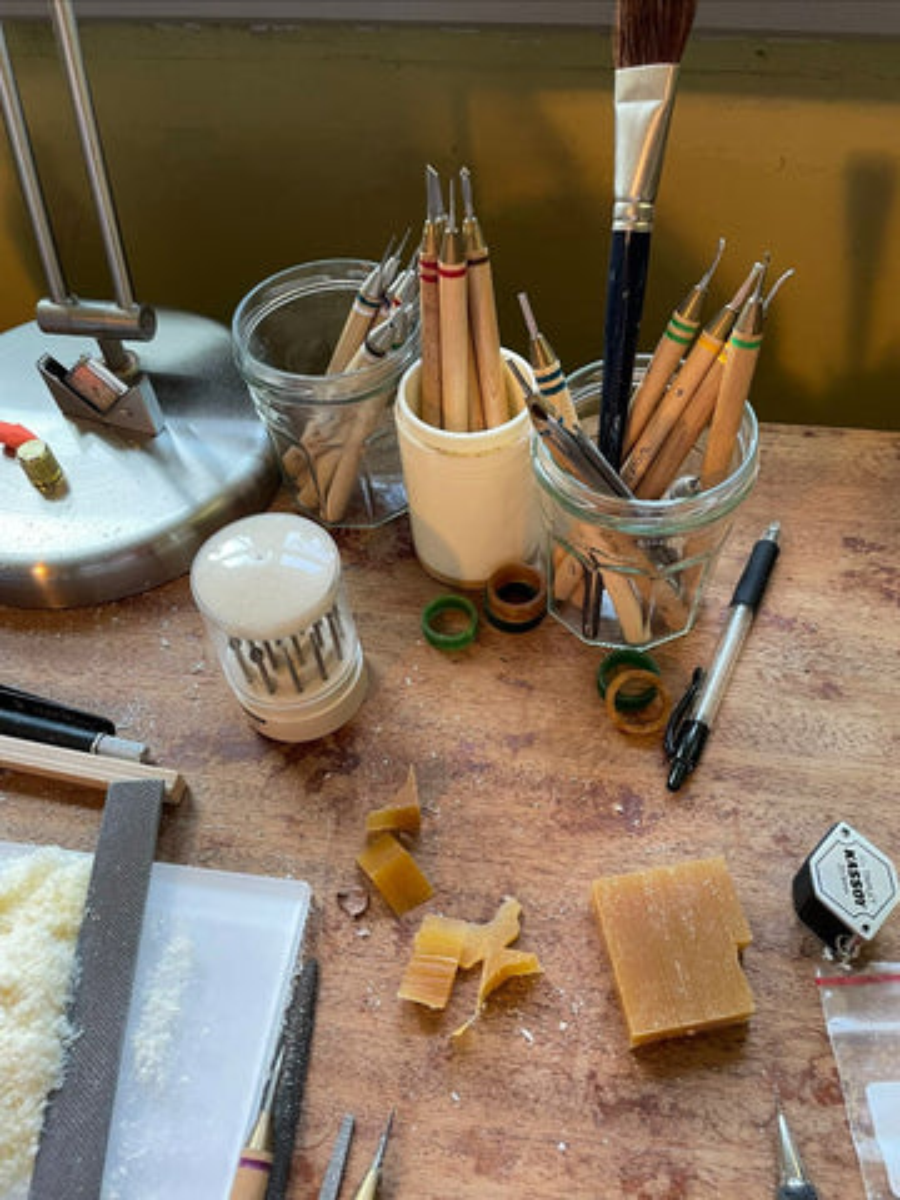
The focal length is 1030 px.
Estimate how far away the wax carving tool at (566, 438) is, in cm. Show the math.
Opposite edges: (508, 360), (621, 499)
Physical size parallel to the image plane ≈ 9.7 cm
Apparent size = √((621 − 508)² + (499 − 360)²) = 179 px
Depth = focal length × physical size / apparent size = 1030 × 9.7 / 179 = 55.8 cm
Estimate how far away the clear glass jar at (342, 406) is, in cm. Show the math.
Opposite edges: (330, 258), (330, 528)
Physical size parallel to the image plane ≈ 18.7 cm
Apparent size = 528 − 258 = 270 px
Depth = focal length × physical size / apparent size = 1030 × 18.7 / 270 = 71.3 cm
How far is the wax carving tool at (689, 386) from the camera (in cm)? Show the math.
Opposite edges: (756, 262), (625, 484)
Physical size parallel to the image plane ≈ 14.5 cm
Apparent size = √((756 − 625)² + (484 − 262)²) = 258 px
Depth = focal length × physical size / apparent size = 1030 × 14.5 / 258 = 57.9 cm
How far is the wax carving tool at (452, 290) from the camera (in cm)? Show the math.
Opposite edges: (452, 179), (458, 433)
Physical size parallel to the image plane ≈ 14.3 cm
Apparent size = √((458 − 452)² + (433 − 179)²) = 254 px
Depth = focal length × physical size / apparent size = 1030 × 14.3 / 254 = 58.0 cm
